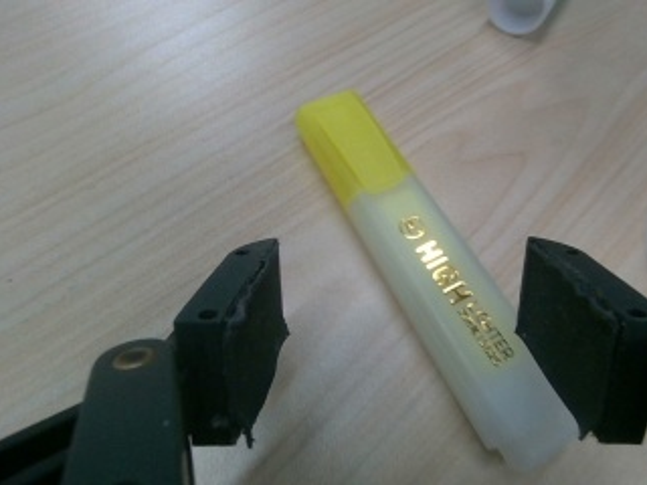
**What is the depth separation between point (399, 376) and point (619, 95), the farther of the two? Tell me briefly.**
47 millimetres more distance.

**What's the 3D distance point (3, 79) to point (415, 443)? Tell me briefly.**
Approximately 192 millimetres.

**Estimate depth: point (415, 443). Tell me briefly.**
The camera is 111 millimetres from point (415, 443).

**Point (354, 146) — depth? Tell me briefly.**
The camera is 137 millimetres from point (354, 146).

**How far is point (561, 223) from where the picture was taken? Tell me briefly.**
140 millimetres from the camera.

